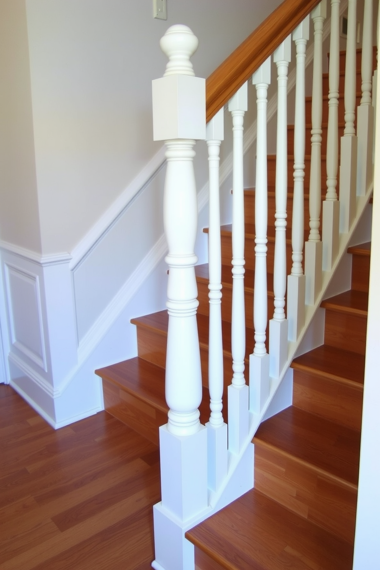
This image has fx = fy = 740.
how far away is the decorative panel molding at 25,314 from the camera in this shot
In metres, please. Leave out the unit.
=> 3.16
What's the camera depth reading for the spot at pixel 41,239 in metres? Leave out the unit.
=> 2.83
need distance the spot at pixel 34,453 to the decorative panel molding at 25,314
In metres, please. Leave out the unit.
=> 0.63
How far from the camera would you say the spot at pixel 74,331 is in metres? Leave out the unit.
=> 2.99
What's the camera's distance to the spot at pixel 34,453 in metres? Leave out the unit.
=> 2.80
